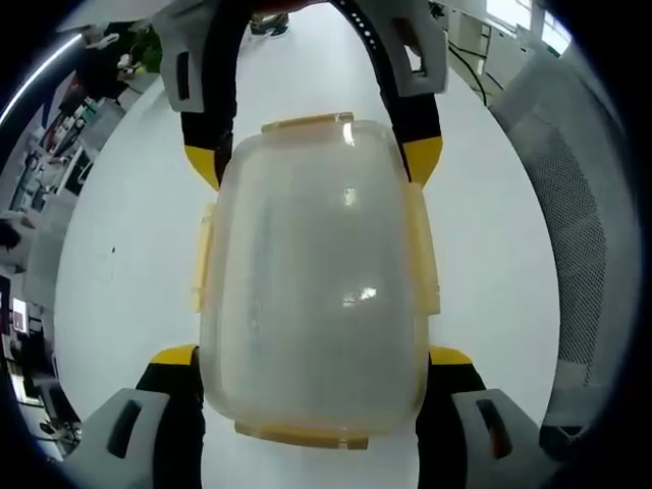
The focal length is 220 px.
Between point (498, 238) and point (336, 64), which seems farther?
point (336, 64)

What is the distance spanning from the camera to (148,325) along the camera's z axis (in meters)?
0.175

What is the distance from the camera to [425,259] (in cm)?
9.3

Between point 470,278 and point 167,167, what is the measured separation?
0.400m

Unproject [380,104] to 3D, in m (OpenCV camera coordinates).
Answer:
(0.073, -0.176, 0.216)

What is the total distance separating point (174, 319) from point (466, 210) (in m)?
0.294

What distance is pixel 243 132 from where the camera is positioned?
238 millimetres

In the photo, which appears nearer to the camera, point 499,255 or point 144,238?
point 499,255

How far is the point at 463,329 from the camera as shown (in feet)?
0.422

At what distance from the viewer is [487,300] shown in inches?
5.15

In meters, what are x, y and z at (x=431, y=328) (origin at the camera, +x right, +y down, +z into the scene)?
(0.080, 0.059, 0.134)

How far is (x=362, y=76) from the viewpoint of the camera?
246 millimetres

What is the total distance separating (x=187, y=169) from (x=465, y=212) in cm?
32.4

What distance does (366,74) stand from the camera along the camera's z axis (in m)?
0.247

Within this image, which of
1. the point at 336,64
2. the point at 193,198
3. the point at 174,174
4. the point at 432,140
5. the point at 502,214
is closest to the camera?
the point at 432,140

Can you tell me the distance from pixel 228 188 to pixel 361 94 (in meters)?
0.226

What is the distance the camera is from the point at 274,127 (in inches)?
4.96
